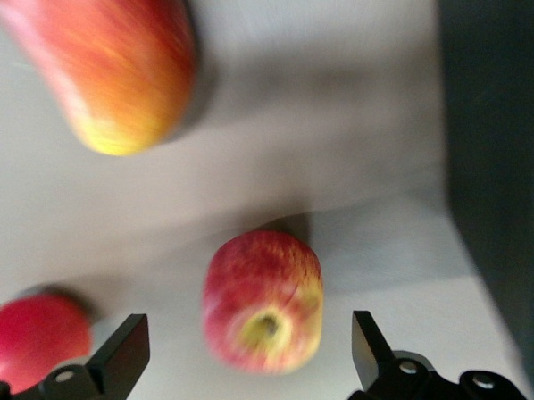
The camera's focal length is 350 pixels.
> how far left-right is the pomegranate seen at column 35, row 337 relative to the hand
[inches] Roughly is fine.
Left: 5 inches
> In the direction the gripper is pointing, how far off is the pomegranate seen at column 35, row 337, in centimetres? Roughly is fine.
Approximately 5 centimetres
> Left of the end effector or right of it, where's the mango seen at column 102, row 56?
Left
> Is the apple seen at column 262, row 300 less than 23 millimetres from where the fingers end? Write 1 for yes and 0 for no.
1
